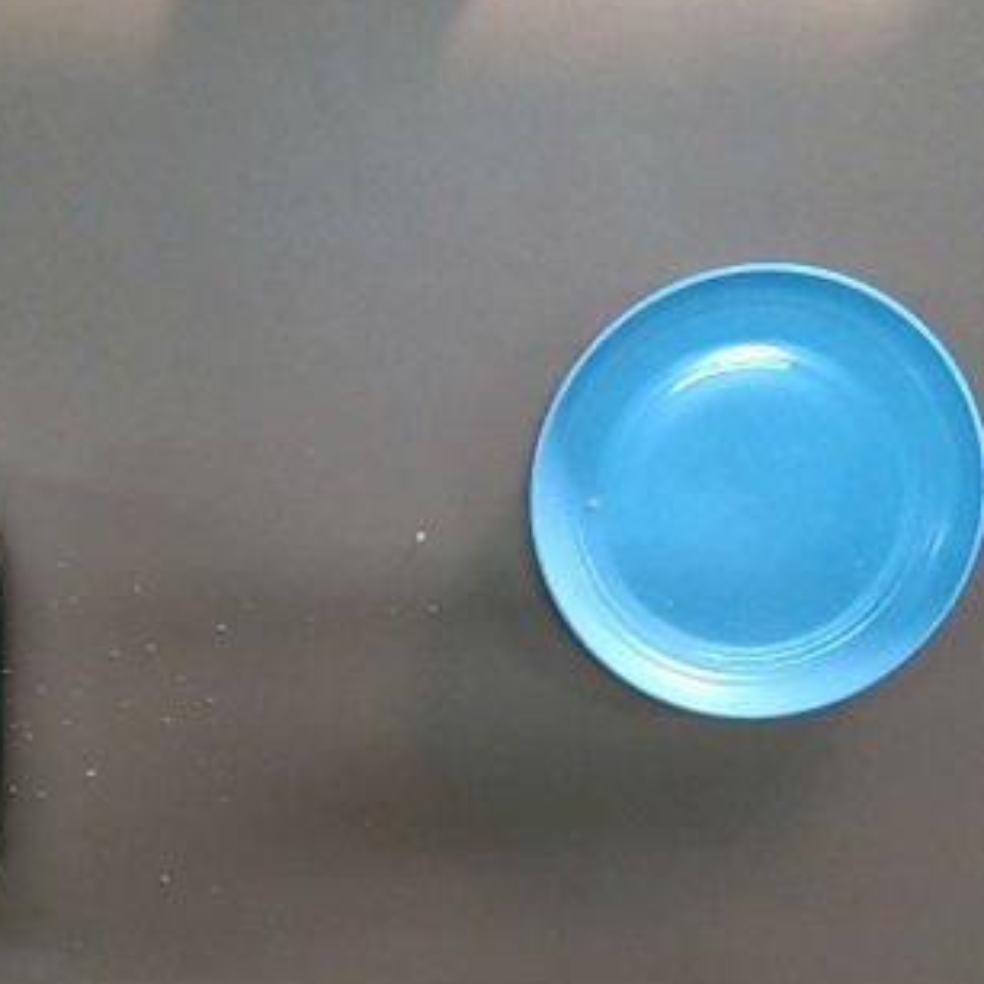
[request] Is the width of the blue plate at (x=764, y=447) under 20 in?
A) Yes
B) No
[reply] A)
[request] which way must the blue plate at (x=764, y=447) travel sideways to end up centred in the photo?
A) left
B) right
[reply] A)
